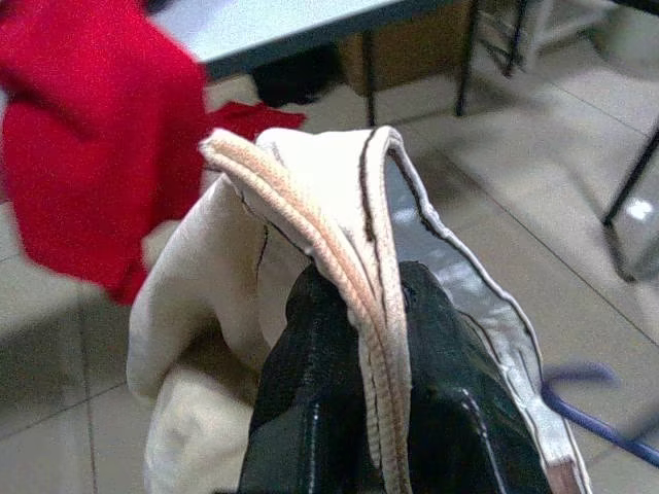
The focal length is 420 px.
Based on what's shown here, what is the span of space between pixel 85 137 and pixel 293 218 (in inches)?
10.52

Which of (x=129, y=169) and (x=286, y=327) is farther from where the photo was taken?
(x=129, y=169)

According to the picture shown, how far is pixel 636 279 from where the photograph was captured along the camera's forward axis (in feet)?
3.17

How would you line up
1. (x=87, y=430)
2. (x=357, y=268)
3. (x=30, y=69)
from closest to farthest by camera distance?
(x=357, y=268)
(x=30, y=69)
(x=87, y=430)

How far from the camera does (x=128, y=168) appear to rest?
0.939ft

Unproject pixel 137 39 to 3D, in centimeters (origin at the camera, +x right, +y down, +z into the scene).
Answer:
(-12.9, -14.0, 27.9)

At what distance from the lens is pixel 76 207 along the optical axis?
288mm

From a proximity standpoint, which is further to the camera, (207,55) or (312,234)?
(207,55)

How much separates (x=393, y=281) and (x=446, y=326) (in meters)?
0.01

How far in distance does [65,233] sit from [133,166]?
69 millimetres

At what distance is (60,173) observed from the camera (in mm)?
277

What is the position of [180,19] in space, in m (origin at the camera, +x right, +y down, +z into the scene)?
(-0.132, -0.203, 0.367)

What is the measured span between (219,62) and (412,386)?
32.2 cm

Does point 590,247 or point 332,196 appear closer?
point 332,196

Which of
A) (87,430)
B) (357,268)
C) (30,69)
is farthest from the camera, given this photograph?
(87,430)

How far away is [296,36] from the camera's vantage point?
1.067 feet

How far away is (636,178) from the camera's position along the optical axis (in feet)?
3.12

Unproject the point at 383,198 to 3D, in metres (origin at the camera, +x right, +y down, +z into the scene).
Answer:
(0.009, -0.008, 0.070)

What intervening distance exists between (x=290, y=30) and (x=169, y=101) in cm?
11.5

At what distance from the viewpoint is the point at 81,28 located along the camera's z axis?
0.26 m

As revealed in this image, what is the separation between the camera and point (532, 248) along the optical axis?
1.07m

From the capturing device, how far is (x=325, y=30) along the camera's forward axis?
0.33 metres

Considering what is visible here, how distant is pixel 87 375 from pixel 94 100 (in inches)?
35.29
